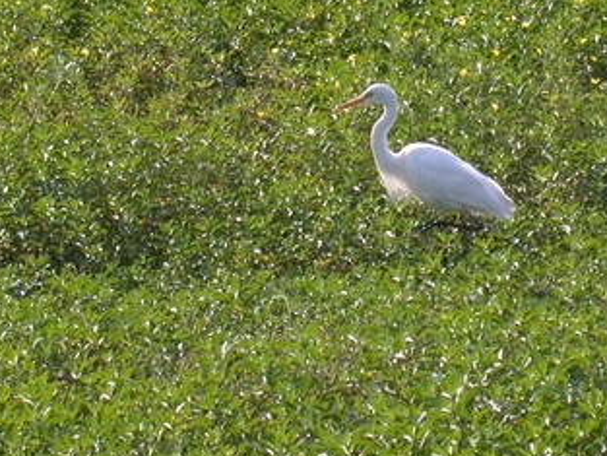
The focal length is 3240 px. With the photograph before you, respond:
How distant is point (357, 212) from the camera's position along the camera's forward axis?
13494mm

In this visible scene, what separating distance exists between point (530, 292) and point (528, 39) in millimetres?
6011

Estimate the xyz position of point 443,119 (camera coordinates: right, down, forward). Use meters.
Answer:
(0.66, -0.52, 15.39)

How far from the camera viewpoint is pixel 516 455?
8704mm

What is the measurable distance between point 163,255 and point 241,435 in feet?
13.1

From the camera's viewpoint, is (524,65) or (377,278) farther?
(524,65)

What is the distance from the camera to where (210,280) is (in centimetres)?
1206

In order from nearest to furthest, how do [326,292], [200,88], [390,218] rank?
[326,292] → [390,218] → [200,88]

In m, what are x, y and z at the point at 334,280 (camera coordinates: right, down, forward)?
(0.11, 0.18, 11.41)

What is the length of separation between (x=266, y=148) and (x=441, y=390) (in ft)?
18.2

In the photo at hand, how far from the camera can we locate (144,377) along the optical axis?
32.5 feet

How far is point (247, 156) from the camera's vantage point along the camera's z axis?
14294mm

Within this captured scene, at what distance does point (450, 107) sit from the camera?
15.6m

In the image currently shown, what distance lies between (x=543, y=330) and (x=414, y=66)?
263 inches

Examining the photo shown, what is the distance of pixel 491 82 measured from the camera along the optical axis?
1584 cm

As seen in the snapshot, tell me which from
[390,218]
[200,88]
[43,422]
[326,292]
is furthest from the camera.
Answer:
[200,88]

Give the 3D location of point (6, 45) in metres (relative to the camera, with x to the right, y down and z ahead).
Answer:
(-1.52, -0.94, 16.69)

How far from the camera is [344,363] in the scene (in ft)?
32.4

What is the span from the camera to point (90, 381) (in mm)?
9617

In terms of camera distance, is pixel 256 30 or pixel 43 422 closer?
pixel 43 422

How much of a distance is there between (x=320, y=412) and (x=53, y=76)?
7.03 m

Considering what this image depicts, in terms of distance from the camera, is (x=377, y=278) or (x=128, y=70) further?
(x=128, y=70)

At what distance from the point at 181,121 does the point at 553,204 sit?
2500 mm
